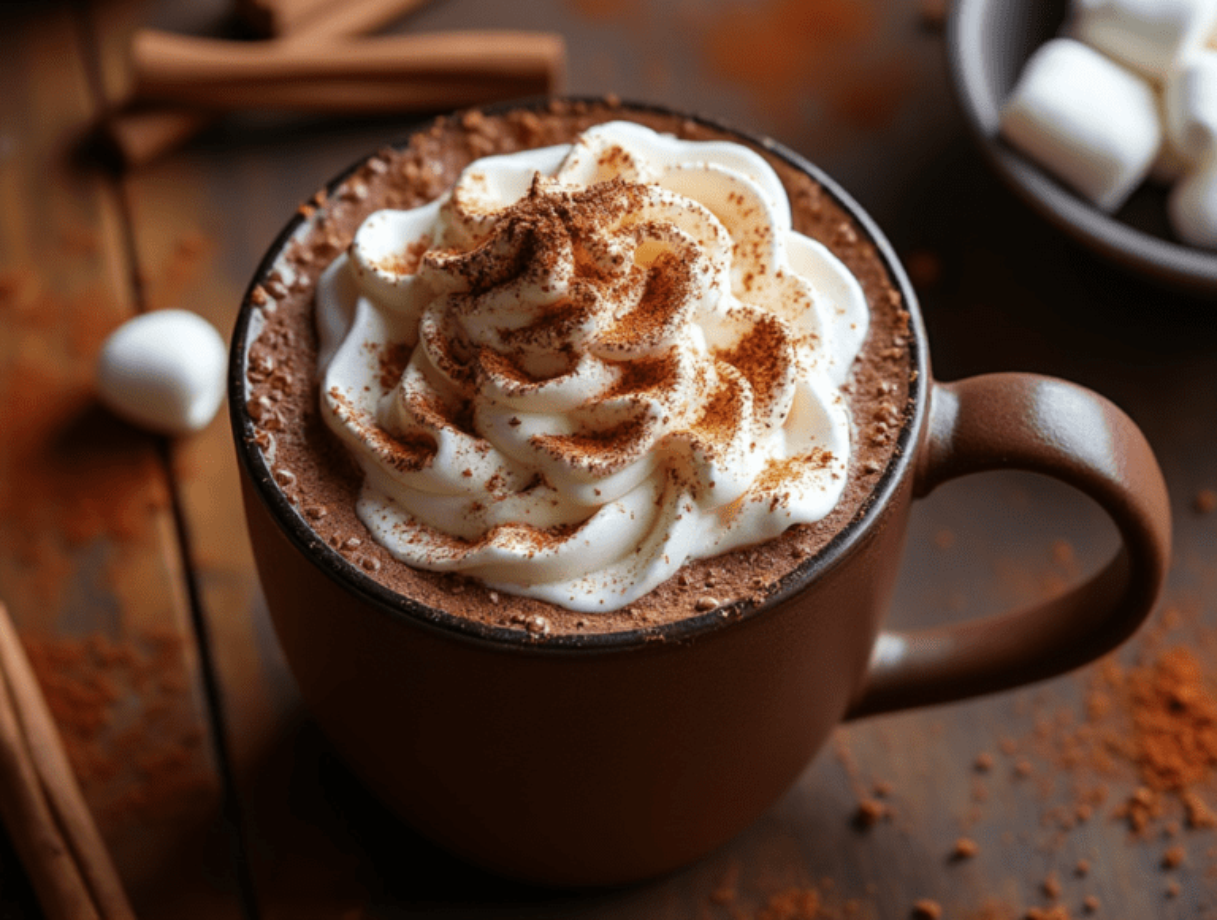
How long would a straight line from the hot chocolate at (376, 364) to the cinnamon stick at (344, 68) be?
About 14.1cm, straight-line.
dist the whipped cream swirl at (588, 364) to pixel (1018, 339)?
roughly 13.6cm
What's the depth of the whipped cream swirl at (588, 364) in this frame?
25.6cm or so.
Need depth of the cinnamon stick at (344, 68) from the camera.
39.3cm.
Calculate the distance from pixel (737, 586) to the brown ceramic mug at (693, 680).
Around 1.3cm, point to point.
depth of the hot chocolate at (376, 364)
26.7cm from the camera.
